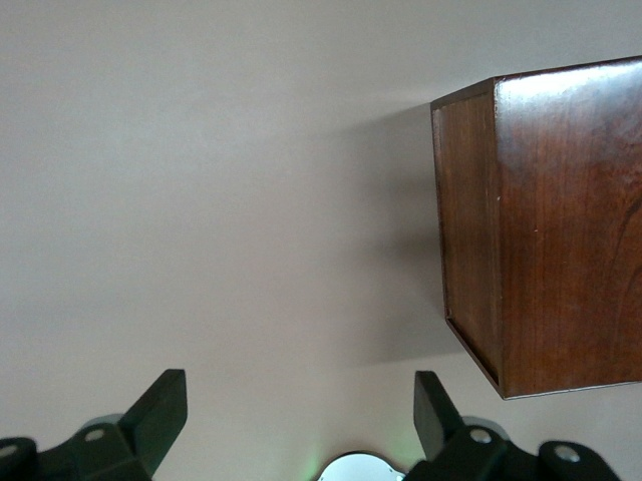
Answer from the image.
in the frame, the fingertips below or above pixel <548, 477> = above
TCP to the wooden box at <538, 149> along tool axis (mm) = 221
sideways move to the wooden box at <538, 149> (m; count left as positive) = -0.216
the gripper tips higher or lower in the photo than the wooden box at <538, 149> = lower
